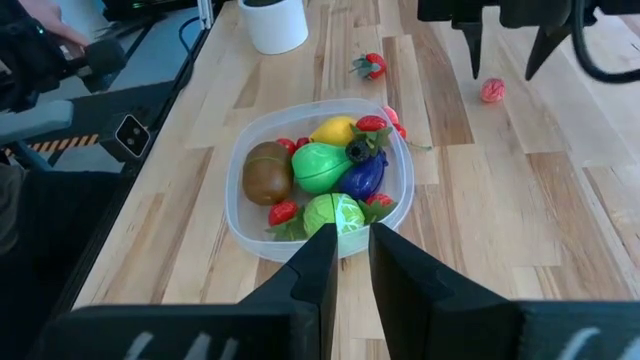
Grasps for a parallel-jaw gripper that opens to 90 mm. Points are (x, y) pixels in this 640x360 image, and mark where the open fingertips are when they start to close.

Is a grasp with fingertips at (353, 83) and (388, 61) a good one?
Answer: Yes

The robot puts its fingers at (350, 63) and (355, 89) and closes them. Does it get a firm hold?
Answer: No

